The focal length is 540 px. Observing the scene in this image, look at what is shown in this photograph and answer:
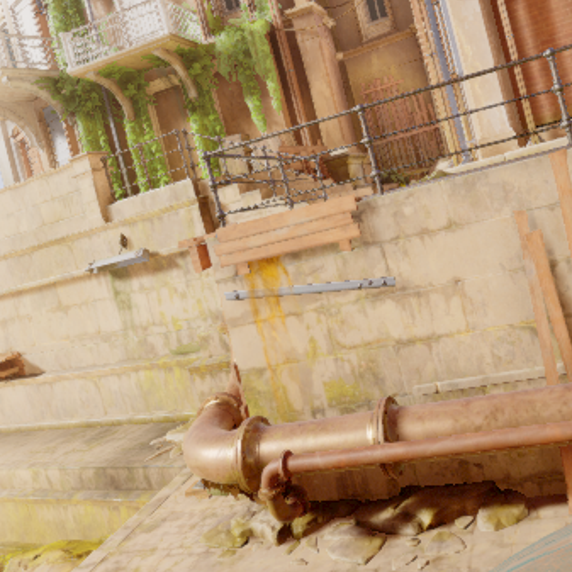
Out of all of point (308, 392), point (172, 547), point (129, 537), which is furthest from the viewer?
point (129, 537)

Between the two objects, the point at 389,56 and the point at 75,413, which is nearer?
the point at 75,413

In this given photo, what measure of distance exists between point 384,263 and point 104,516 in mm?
7462

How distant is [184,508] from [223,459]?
7.49 feet

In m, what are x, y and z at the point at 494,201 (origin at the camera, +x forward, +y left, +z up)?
(5.05, -2.07, 0.84)

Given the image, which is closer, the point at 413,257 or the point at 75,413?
the point at 413,257

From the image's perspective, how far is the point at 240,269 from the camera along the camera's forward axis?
20.9 feet

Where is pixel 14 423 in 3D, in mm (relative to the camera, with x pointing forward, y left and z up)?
(15054, 6231, -3074)

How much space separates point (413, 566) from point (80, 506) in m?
7.35

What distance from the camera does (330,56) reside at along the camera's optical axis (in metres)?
15.3

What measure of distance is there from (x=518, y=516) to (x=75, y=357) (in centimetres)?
1077

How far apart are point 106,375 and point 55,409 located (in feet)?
6.82

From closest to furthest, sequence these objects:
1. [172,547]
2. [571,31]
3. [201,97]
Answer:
[172,547] → [571,31] → [201,97]

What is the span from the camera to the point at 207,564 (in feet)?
21.4

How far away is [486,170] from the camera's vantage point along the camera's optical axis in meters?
5.01

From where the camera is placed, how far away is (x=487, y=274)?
206 inches

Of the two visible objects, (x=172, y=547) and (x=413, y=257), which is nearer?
(x=413, y=257)

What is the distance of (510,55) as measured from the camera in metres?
9.68

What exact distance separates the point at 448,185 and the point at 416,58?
1183 cm

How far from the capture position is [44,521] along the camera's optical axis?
1161cm

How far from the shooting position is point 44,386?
14.2 metres

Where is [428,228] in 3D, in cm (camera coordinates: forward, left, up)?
(539, -148, 60)

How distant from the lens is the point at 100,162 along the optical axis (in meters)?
12.3
